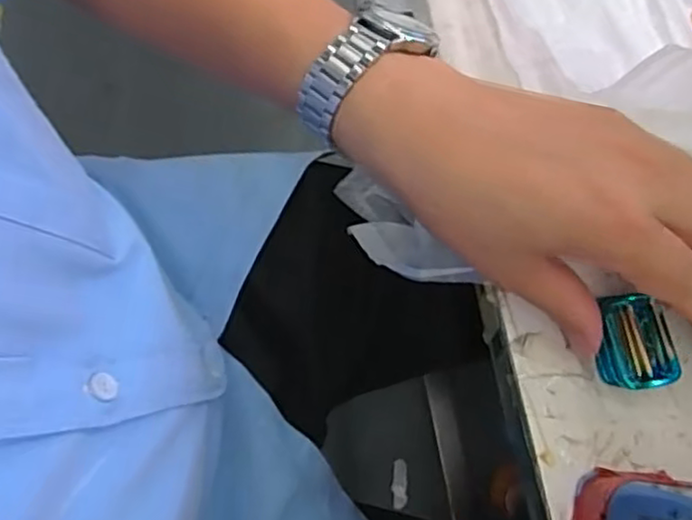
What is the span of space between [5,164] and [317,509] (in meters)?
0.303

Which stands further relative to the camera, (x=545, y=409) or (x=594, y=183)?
(x=545, y=409)

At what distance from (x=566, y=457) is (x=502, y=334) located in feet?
0.212

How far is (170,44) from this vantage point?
0.336 metres

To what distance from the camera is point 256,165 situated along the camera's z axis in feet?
1.590

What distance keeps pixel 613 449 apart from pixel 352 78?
0.687 ft

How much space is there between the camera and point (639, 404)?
1.036ft

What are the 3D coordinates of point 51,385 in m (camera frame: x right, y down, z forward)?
(-0.099, 0.042, 0.232)

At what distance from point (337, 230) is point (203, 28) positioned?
17.6cm

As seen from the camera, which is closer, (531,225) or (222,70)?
(531,225)

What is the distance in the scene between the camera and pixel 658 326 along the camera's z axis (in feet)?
1.032

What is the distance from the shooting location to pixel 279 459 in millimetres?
411

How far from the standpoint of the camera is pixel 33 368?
226mm

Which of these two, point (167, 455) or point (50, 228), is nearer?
point (50, 228)

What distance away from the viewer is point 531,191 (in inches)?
9.86

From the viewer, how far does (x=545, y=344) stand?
32.4 cm

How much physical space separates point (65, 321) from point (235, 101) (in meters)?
0.312

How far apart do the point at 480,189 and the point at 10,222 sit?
0.536 feet

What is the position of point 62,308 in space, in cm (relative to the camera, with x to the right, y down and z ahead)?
(-9.9, 1.7, 24.0)

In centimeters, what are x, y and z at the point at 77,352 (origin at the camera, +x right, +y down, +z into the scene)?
(-9.6, 3.3, 24.6)

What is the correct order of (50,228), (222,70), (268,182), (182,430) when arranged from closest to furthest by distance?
(50,228) < (182,430) < (222,70) < (268,182)

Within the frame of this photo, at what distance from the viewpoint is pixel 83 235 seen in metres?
0.253

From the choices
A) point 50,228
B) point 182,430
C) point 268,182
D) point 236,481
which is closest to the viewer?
point 50,228
